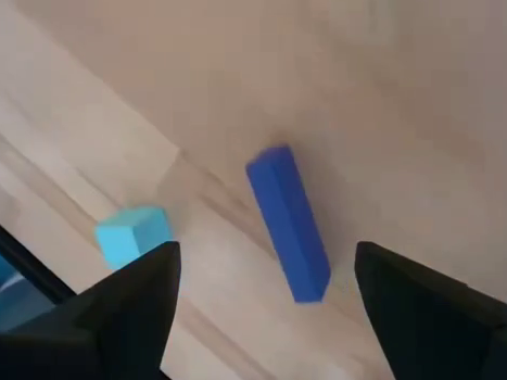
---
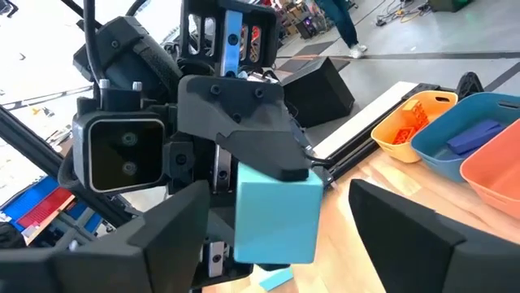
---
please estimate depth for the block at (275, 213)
Looks like 110 mm.
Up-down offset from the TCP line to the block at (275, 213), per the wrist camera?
You need 10 mm down.
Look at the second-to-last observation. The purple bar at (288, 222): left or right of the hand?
Easy: right.
